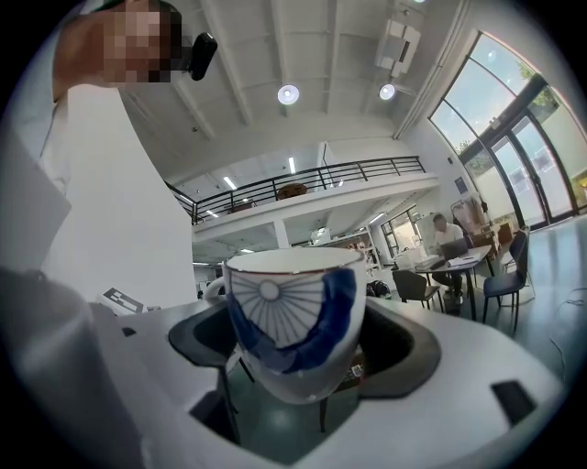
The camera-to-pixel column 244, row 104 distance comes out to 3.4 meters.
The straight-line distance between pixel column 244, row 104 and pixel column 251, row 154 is 1.7 meters.
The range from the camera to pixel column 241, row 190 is 4.3 meters.
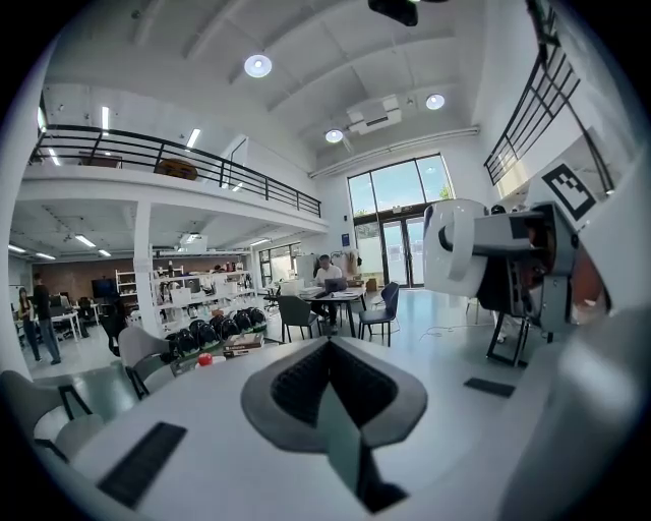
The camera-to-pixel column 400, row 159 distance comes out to 4.6 meters.
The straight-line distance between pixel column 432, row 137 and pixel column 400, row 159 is 1.3 meters.
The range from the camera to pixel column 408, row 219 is 4.7 meters.
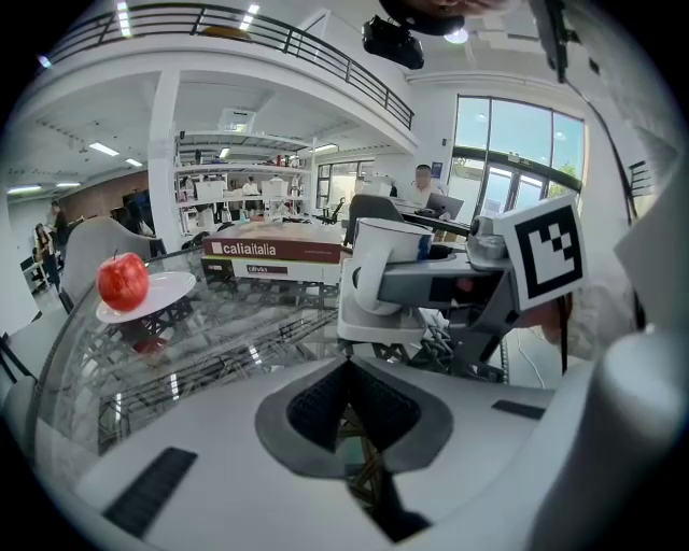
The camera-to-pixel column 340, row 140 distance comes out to 4.1 meters.
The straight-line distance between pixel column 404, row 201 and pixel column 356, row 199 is 0.4 meters.
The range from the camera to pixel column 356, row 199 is 1.1 meters.
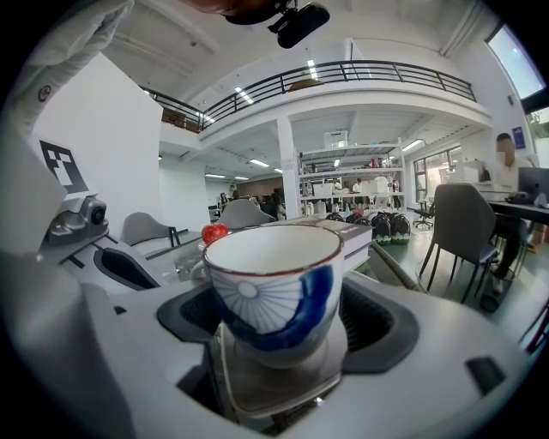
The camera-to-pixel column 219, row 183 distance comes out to 5.2 meters.
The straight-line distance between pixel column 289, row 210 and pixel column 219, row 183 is 4.1 meters.
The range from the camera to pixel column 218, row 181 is 5.2 meters.
